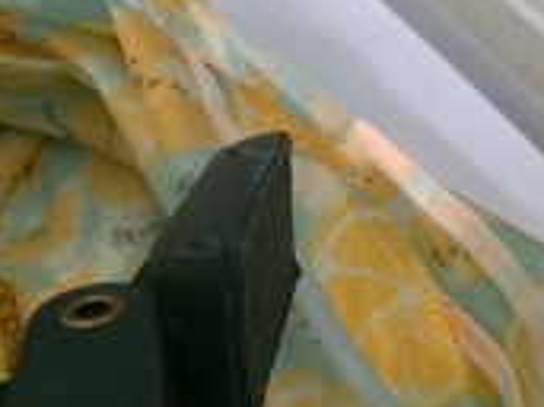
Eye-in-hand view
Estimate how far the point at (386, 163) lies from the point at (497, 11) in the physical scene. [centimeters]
5.7 centimetres
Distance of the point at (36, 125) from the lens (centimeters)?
23.8 centimetres
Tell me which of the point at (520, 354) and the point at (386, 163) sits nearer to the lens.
the point at (520, 354)
